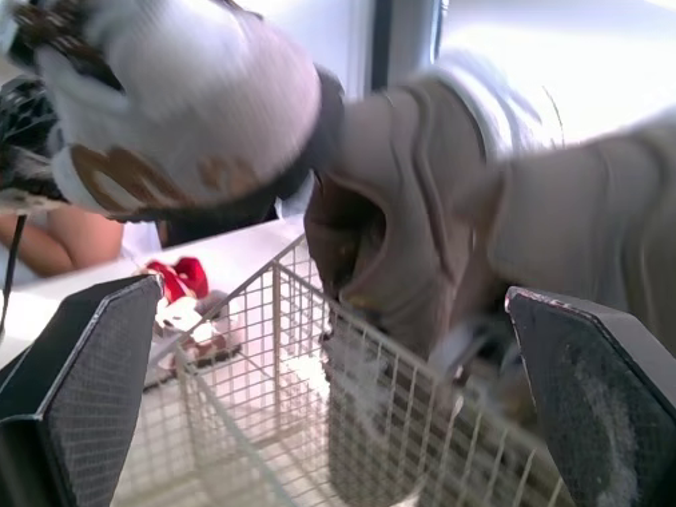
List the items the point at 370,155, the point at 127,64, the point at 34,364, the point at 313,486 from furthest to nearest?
the point at 313,486 > the point at 370,155 > the point at 127,64 > the point at 34,364

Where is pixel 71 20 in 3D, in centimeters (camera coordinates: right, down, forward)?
(-7.8, -6.8, 15.1)

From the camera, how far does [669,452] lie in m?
0.062

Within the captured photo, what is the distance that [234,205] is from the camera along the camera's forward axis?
190 mm

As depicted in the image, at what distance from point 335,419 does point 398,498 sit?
6.3cm

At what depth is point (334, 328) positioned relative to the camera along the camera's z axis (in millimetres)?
313

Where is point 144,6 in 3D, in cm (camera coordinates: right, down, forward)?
(-5.4, -7.0, 14.6)

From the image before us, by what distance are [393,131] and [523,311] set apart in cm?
14.8

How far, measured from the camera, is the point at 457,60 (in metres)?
0.247

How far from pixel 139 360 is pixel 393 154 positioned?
0.167 metres

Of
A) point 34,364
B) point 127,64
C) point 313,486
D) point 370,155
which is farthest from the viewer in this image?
point 313,486

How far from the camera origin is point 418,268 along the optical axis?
250 millimetres

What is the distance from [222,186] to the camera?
0.590 feet

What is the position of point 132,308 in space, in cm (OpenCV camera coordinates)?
(-3.5, 0.9, 8.6)

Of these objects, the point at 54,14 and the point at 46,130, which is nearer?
the point at 54,14

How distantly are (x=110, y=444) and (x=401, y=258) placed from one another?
19.1 cm

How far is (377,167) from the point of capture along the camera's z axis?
0.234 meters

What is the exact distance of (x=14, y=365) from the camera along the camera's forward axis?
62mm

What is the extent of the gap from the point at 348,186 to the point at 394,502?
0.205 metres

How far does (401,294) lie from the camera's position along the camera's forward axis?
25.9 cm

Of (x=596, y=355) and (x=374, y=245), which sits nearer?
(x=596, y=355)

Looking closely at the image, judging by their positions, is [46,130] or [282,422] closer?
[46,130]

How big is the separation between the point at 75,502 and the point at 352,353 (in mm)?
246
